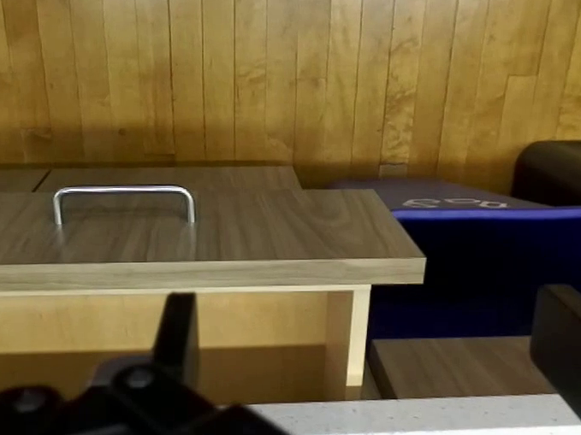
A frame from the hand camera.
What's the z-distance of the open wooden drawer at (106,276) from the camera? Somewhere near 41 centimetres.
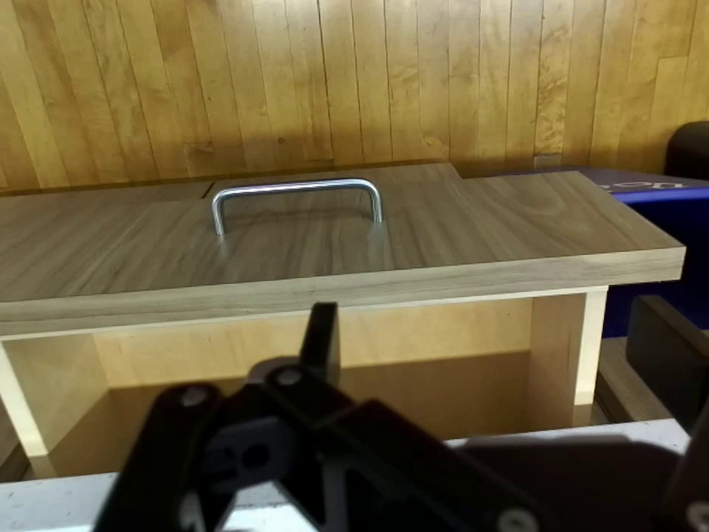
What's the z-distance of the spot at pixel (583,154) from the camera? Somewhere near 108 centimetres.
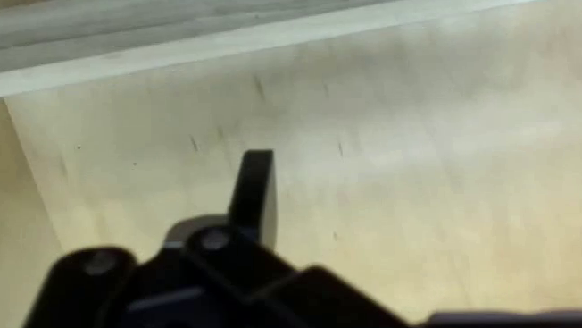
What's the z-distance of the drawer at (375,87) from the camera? Somewhere near 32 centimetres.
